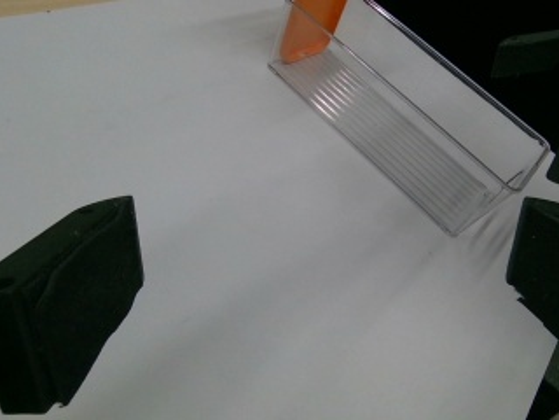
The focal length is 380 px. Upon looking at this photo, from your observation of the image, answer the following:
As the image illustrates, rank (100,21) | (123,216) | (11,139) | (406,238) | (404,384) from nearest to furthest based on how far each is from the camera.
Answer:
(123,216), (404,384), (11,139), (406,238), (100,21)

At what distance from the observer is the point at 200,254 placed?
0.843 feet

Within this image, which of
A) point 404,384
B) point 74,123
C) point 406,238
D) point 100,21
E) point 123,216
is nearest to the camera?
point 123,216

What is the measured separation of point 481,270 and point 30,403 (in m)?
0.334

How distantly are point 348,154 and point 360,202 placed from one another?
0.053m

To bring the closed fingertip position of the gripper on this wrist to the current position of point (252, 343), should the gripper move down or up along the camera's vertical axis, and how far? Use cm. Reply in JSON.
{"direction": "down", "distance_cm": 8.0}

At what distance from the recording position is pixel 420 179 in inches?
14.14

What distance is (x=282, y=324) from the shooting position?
24.5cm

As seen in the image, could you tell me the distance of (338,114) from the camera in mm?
377

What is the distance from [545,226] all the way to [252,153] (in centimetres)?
26.1

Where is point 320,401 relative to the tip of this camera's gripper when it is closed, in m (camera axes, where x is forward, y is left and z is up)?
(0.114, -0.009, -0.113)

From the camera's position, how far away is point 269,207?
29.4 cm

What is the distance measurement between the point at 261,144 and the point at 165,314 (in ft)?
0.535

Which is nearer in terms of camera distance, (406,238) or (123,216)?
(123,216)

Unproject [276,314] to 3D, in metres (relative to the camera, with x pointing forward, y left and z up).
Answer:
(0.248, 0.001, -0.068)

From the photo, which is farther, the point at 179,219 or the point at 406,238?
the point at 406,238

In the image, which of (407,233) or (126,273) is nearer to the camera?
(126,273)

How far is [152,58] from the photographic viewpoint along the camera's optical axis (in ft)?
1.148

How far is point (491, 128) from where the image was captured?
0.380 metres

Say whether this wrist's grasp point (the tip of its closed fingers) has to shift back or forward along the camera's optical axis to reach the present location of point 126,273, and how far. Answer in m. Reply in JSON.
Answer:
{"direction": "back", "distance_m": 0.024}

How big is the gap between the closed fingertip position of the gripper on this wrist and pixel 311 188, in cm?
20.7

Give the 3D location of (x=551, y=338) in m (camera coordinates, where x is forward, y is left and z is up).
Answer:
(0.298, -0.224, -0.106)

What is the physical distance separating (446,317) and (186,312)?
19.2cm

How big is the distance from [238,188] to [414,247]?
0.154 meters

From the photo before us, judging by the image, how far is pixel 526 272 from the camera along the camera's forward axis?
81mm

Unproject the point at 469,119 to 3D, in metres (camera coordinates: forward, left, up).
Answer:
(0.407, -0.210, 0.100)

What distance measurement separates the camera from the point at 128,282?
8.8 centimetres
